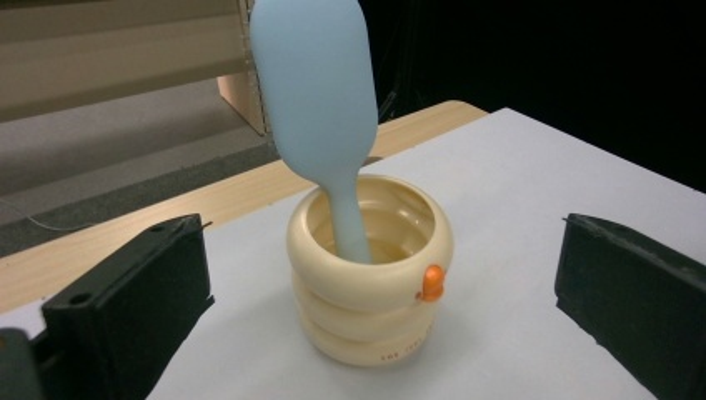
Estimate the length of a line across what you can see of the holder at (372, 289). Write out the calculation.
True size ~ 12.7 cm
Edge pixels: (369, 174), (369, 365)
Apparent size = 365 - 174 = 191 px
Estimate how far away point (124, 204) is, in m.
1.41
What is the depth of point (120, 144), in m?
1.75
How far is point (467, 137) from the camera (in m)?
0.50
